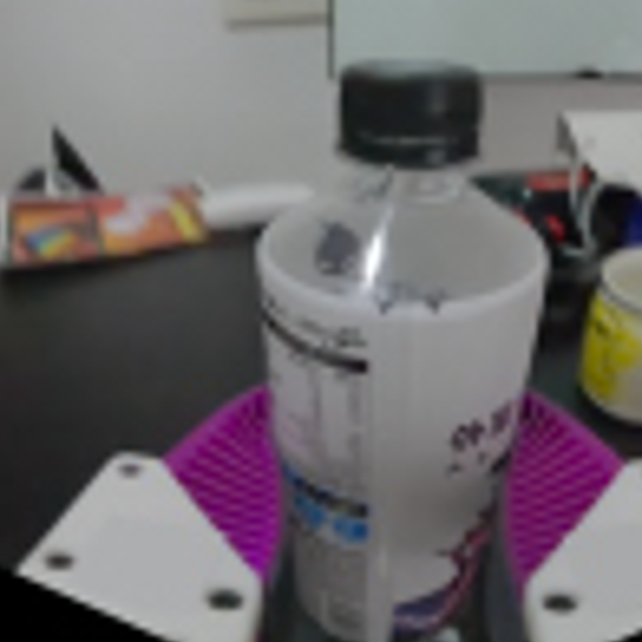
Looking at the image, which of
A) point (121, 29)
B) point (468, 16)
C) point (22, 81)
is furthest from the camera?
point (22, 81)

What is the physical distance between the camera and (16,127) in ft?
5.20

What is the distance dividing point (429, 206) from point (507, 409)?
0.138 ft

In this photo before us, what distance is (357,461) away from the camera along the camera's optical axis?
10.6cm

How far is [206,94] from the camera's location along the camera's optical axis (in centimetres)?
138.2

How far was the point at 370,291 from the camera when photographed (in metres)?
0.09

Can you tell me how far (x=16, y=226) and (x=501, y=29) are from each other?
0.76 m

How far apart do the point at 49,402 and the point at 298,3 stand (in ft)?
3.73

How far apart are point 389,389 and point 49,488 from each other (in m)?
0.30

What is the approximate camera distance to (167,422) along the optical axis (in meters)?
0.37

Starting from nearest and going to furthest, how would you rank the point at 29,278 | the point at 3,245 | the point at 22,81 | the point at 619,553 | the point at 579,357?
1. the point at 619,553
2. the point at 579,357
3. the point at 29,278
4. the point at 3,245
5. the point at 22,81

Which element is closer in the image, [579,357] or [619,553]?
[619,553]

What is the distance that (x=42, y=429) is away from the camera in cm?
35.6

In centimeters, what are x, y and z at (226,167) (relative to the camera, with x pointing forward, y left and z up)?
(147.6, 25.9, 39.9)

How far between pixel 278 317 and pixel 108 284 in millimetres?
478

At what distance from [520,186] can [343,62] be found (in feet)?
1.52

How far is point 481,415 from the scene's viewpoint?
3.98 inches

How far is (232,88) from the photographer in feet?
4.45

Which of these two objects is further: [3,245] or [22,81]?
[22,81]

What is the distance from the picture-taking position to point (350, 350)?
3.62 inches

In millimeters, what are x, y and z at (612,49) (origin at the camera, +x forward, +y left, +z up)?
(733, -454, 404)

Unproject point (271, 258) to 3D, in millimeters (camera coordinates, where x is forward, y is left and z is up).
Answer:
(100, 9, 11)

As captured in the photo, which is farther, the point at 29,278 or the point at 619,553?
the point at 29,278
